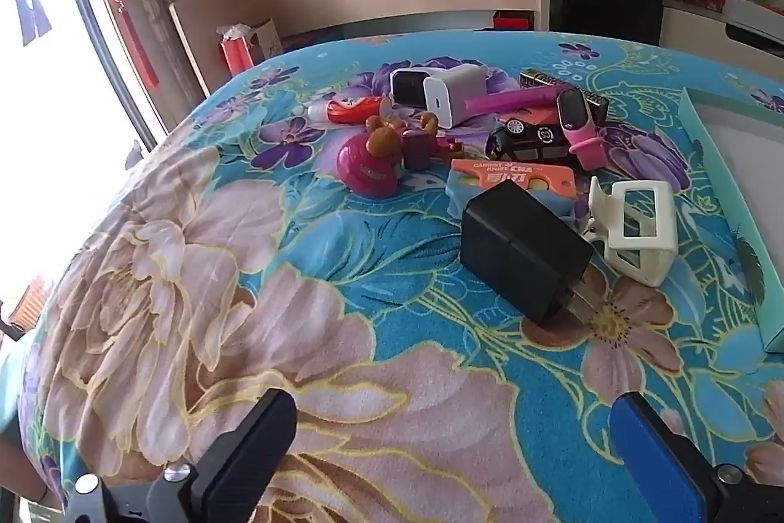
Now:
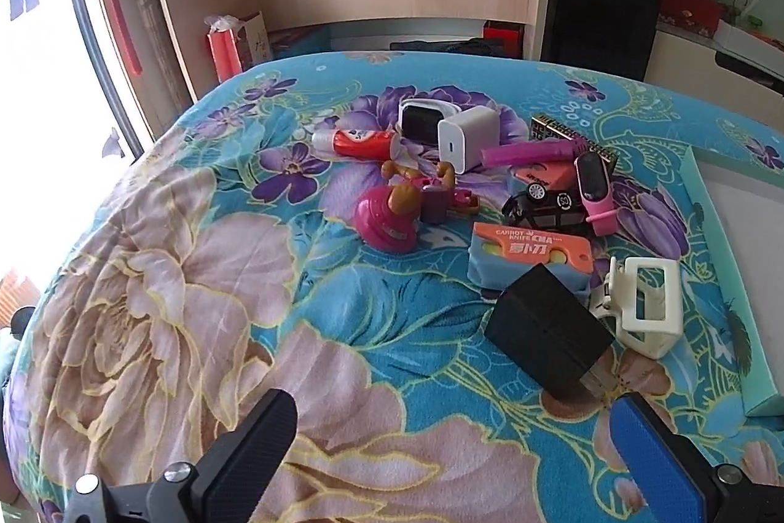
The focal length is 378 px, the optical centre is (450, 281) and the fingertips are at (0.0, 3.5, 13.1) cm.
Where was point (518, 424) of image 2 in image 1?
[494, 351]
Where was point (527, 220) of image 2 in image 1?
[508, 155]
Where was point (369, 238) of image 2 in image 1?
[351, 183]
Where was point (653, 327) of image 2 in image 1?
[643, 244]
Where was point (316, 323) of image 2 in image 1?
[297, 264]
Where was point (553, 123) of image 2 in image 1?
[541, 76]
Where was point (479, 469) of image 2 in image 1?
[449, 400]
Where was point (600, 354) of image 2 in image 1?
[583, 270]
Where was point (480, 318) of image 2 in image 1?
[458, 249]
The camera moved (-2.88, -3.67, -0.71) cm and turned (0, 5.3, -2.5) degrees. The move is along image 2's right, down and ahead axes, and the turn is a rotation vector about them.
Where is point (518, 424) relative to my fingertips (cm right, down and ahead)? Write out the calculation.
In image 1: (494, 351)
Lens distortion: too large to triangulate
Estimated depth ~ 16.5 cm
Right of the camera ~ 3.2 cm
Down from the camera ~ 6.7 cm
Offset = (right, down, depth) - fingertips = (3.2, 6.7, 16.5) - (0.0, 3.5, 13.1) = (3.2, 3.2, 3.4) cm
If I closed now, would that point be between the fingertips? no
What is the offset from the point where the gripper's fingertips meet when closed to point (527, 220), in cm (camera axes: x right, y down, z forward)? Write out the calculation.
In image 1: (508, 155)
Lens distortion: too large to triangulate
Estimated depth ~ 22.1 cm
Right of the camera ~ 4.6 cm
Down from the camera ~ -3.7 cm
Offset = (right, down, depth) - fingertips = (4.6, -3.7, 22.1) - (0.0, 3.5, 13.1) = (4.6, -7.2, 9.0) cm
If I closed now, would that point be between the fingertips? no
